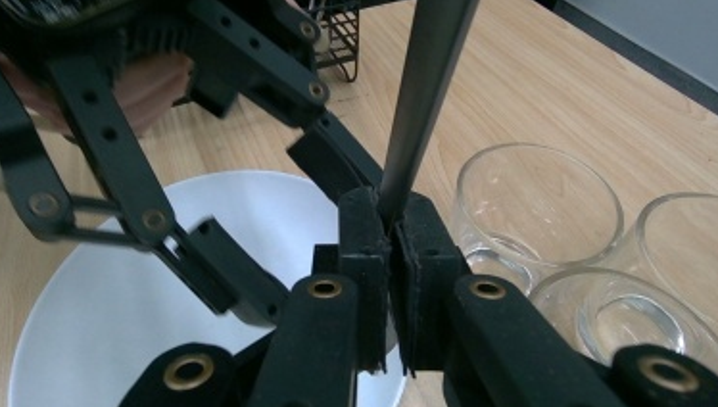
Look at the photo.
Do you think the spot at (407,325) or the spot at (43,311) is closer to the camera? The nearer one is the spot at (407,325).
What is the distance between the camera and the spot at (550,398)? About 5.0 centimetres.
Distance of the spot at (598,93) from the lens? It's 38.3 centimetres away.
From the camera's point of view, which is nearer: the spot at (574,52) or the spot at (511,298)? The spot at (511,298) sits closer.
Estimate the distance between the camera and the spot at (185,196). It's 27.1 centimetres away.
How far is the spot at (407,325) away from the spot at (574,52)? roughly 44.0 centimetres
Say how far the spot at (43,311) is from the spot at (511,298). My estimate is 24.6 centimetres.
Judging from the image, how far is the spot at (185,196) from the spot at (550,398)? roughly 26.2 centimetres
